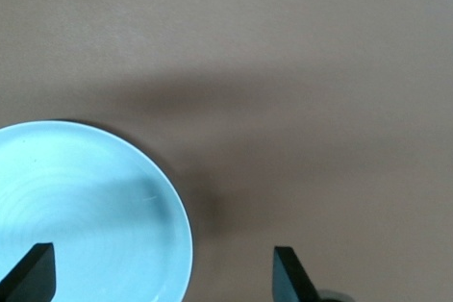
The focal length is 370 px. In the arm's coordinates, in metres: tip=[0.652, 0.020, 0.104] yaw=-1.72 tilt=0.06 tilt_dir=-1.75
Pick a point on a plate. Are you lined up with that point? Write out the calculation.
Plate: at (55, 224)
Going straight down, the gripper lands at: (167, 189)
Gap right in the picture ≈ -0.081 m
Gap up in the picture ≈ -0.025 m
Picture right, in the arm's axes = (cos(yaw), sin(yaw)) = (cos(-1.72), sin(-1.72)) = (-0.149, -0.989)
Picture up, in the arm's axes = (-sin(yaw), cos(yaw)) = (0.989, -0.149)
Move = gap right * picture right + gap up * picture up = -0.081 * (-0.149, -0.989) + (-0.025) * (0.989, -0.149) = (-0.013, 0.084) m
Goal = tip + move = (0.652, 0.020) + (-0.013, 0.084) = (0.639, 0.104) m
Length of the move = sqrt((-0.013)^2 + 0.084^2) = 0.085 m
Lined up (within 0.02 m)? 0.085 >= 0.02, so no
